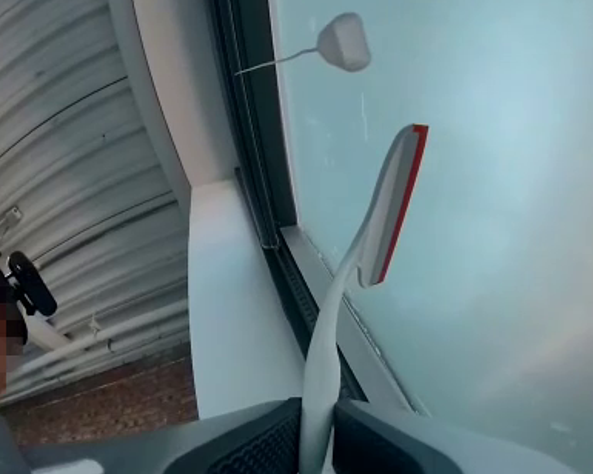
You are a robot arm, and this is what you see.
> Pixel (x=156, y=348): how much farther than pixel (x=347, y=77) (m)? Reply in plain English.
Depth difference is 1.313 meters.
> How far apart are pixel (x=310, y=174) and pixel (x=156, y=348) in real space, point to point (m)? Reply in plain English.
Around 1.808 meters, point to point.
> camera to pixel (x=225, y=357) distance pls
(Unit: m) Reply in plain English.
Maybe 0.456 meters.
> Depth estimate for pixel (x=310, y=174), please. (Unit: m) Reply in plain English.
About 0.432 meters.
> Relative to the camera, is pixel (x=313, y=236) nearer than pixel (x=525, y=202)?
No.
